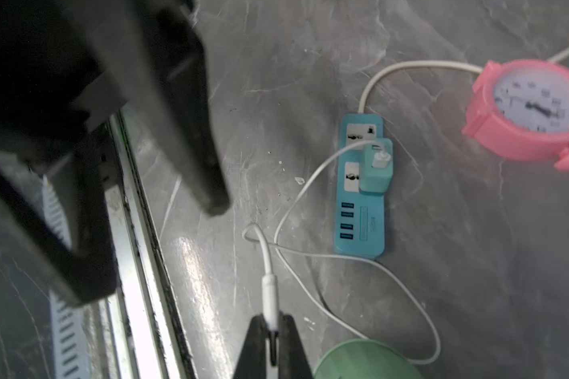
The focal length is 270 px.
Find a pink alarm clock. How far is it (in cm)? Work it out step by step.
Pixel: (534, 107)
Edge pixels: (526, 160), (549, 62)
Apparent size = √((549 − 526)² + (160 − 62)²) = 101 px
True size ≈ 10.8 cm
Distance from the camera = focal length × true size ÷ apparent size = 270 × 10.8 ÷ 101 = 28.9 cm
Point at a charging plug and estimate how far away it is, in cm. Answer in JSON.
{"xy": [376, 164], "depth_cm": 26.9}
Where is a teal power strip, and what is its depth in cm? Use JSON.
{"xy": [360, 231], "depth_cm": 27.9}
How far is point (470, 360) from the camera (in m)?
0.244
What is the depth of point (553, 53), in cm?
36.7
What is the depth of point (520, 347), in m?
0.243
